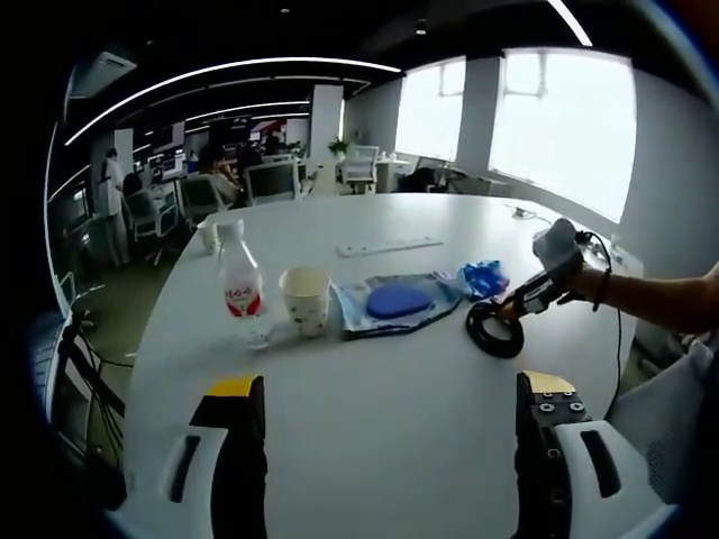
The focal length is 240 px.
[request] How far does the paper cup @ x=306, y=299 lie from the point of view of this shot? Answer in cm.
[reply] ~27.3 cm
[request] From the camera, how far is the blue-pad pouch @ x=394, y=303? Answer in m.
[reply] ~0.382 m
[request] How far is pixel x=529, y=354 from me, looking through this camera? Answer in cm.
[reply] ~31.0 cm
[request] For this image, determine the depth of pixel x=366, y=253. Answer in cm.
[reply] ~55.5 cm
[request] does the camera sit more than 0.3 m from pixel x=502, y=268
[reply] yes
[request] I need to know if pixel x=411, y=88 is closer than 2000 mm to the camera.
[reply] no
